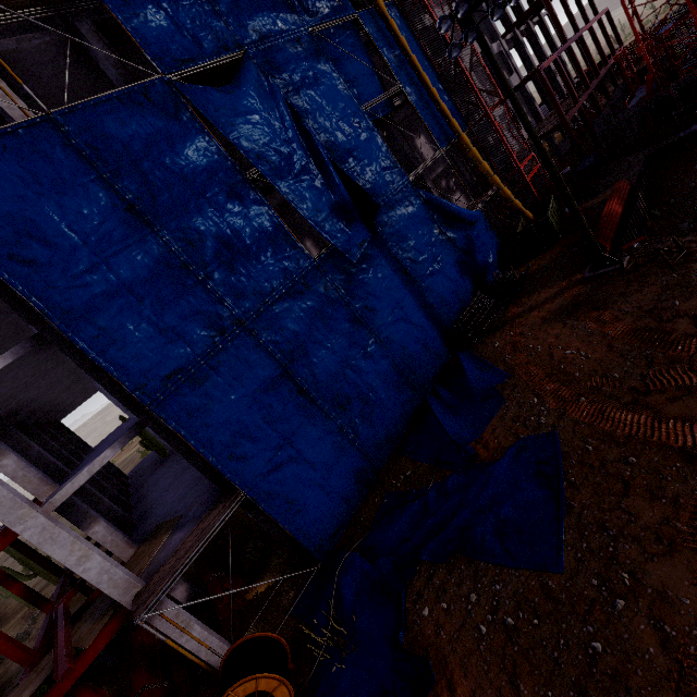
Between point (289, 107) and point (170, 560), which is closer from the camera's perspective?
point (170, 560)

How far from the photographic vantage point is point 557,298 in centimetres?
1554

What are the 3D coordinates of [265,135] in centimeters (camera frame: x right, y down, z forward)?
(-323, -826, 1352)

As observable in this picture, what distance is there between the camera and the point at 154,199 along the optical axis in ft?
36.8

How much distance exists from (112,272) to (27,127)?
445 centimetres

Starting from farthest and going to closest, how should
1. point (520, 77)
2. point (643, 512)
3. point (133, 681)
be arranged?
1. point (520, 77)
2. point (133, 681)
3. point (643, 512)

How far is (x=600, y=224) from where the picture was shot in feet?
54.5

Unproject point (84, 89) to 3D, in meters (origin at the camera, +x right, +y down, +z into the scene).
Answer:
(-11.28, -11.05, 14.88)

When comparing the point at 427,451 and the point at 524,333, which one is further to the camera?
the point at 524,333

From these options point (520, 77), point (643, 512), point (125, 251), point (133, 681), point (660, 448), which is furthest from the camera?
point (520, 77)

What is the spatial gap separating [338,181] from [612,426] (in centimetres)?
1306

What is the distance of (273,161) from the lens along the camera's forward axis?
13547 millimetres

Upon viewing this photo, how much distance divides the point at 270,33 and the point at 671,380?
63.4ft

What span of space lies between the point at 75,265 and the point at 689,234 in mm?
20868

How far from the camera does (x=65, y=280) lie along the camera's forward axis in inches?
379

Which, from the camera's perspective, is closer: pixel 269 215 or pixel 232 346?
pixel 232 346

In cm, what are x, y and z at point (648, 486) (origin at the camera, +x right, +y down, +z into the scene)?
(665, 305, 772)

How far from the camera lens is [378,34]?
18.7 m

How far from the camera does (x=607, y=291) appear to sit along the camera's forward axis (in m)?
13.6

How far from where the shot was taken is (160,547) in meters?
13.0

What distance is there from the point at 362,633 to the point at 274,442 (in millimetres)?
5897

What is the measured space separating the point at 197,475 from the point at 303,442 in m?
7.97

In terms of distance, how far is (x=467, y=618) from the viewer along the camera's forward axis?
26.0ft
